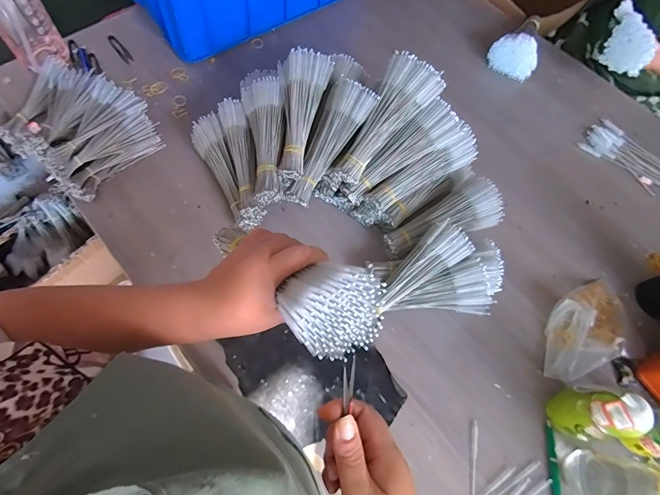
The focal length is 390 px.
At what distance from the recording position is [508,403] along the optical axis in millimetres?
683

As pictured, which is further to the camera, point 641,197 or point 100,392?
point 641,197

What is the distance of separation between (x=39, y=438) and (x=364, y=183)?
623mm

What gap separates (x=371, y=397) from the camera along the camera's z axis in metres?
0.662

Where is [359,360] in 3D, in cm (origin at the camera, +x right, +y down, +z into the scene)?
(5.0, 19.6, 68.0)

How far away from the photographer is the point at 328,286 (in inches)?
12.16

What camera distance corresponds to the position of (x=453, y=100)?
3.310 feet

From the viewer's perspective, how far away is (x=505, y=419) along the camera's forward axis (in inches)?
26.47

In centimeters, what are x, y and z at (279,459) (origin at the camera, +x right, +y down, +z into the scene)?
(-3.3, 13.4, 24.5)

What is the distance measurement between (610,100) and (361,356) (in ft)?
3.059

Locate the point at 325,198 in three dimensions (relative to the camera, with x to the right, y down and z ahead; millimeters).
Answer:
(-11, -100, 784)

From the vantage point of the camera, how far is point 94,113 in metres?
0.741

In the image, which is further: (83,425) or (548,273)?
(548,273)

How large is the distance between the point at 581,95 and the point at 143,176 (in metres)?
1.082

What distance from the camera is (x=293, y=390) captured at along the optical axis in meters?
0.649

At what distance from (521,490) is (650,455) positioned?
7.80 inches

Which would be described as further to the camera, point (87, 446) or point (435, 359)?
point (435, 359)

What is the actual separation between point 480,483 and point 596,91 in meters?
0.976

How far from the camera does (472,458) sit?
2.097 feet

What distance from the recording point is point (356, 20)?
1048 mm

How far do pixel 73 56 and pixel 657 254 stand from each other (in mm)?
1370

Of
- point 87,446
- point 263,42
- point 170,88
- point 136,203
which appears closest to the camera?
point 87,446

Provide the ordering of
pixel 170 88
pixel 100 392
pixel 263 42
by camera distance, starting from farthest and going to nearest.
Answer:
1. pixel 263 42
2. pixel 170 88
3. pixel 100 392
